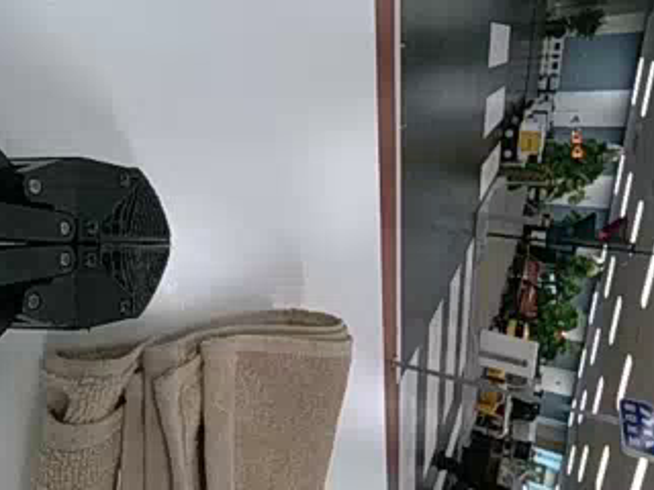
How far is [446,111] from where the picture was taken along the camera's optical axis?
4251mm

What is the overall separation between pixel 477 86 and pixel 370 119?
569.0cm

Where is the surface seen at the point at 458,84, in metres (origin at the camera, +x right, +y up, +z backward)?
(1.362, 1.661, -4.588)

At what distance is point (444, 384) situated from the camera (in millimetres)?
6165

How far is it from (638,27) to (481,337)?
10.752m

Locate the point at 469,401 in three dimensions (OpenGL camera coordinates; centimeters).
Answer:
(259.0, -285.7, -812.0)

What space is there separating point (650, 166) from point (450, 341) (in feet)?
21.615

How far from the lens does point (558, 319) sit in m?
10.499

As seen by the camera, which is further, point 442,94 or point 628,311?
point 628,311

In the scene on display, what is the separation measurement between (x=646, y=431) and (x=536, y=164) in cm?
645.3

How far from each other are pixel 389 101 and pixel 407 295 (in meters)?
1.701

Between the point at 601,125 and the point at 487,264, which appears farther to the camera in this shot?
the point at 601,125

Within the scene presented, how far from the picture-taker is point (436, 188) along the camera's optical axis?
425.9 centimetres

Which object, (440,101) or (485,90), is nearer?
(440,101)

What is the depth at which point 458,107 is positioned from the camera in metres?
4.733

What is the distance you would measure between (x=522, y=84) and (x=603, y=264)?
243.82 inches

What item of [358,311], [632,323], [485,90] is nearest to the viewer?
[358,311]

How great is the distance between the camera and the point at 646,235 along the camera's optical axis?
28.354ft

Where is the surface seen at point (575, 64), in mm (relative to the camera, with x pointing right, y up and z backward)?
(7411, 5406, -13250)

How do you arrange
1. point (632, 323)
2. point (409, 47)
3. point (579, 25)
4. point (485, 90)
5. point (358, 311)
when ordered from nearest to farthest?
point (358, 311) < point (409, 47) < point (485, 90) < point (632, 323) < point (579, 25)

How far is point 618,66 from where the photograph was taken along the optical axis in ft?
42.059

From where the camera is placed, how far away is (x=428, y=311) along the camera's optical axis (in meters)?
4.594

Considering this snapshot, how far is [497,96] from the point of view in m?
7.151
